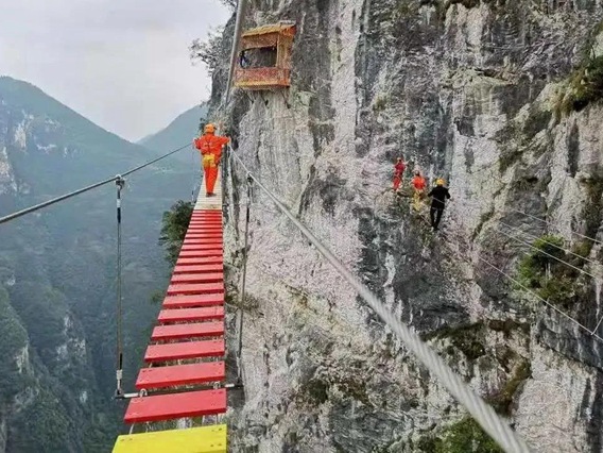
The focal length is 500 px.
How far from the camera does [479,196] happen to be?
295 inches

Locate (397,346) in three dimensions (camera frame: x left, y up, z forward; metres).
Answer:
(-1.64, -2.04, 8.48)

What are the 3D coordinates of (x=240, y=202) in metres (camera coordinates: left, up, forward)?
(1.54, 0.60, 12.55)

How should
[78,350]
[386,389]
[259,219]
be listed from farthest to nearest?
[78,350] → [259,219] → [386,389]

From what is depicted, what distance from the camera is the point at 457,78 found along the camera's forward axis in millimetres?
7865

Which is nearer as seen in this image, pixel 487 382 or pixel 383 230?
pixel 487 382

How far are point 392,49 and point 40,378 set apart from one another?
50.4 meters

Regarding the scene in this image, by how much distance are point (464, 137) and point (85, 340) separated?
6003 cm

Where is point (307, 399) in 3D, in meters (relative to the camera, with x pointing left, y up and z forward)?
(-0.11, -3.27, 9.44)

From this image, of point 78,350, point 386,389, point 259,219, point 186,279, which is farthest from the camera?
point 78,350

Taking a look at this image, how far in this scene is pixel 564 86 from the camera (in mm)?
6727

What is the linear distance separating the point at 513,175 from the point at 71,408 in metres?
49.5

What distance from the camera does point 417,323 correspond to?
8218mm

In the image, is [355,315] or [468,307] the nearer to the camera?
[468,307]

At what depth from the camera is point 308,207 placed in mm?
10171

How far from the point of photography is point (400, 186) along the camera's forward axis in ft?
28.0

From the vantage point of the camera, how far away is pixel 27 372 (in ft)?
151

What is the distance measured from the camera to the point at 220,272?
5.61 meters

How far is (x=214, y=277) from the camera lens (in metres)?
5.44

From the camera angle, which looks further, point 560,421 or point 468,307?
point 468,307

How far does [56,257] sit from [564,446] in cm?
7394

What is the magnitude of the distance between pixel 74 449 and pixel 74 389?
12154 millimetres

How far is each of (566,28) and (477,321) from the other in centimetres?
434
